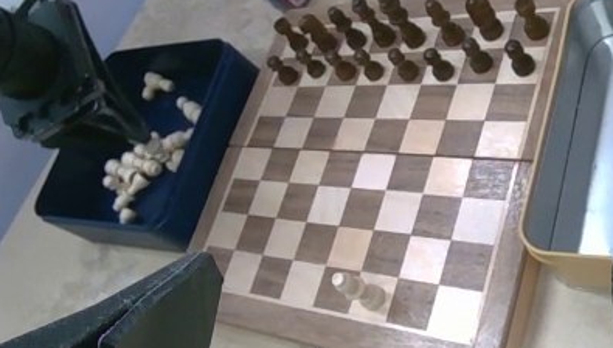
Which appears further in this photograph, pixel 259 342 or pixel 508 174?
pixel 259 342

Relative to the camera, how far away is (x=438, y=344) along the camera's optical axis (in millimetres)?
395

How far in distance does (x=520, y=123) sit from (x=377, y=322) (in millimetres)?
159

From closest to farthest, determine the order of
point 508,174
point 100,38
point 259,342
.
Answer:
point 508,174
point 259,342
point 100,38

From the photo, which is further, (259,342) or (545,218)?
(259,342)

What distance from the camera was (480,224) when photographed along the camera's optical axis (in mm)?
413

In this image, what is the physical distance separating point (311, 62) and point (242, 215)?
0.136 m

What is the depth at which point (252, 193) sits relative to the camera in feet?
1.809

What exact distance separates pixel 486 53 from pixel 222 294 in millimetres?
263

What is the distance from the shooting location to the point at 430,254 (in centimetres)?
42.6

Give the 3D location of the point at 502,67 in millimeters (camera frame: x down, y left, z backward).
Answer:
(-74, -137, -458)

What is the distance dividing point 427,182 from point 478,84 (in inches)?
3.12

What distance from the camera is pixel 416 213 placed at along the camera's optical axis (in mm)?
445

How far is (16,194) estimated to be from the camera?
0.834m

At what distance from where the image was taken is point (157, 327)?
120 mm

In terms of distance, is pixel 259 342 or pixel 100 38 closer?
pixel 259 342

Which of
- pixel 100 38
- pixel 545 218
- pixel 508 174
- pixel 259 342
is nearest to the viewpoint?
pixel 545 218

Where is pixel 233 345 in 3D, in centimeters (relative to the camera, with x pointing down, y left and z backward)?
(13.1, 5.4, -52.7)

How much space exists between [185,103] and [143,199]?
0.329 feet

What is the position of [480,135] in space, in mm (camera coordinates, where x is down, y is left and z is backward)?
(-26, -117, -442)

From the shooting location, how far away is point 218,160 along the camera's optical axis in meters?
0.592

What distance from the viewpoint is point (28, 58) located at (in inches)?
19.50

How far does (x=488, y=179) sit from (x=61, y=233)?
483 millimetres
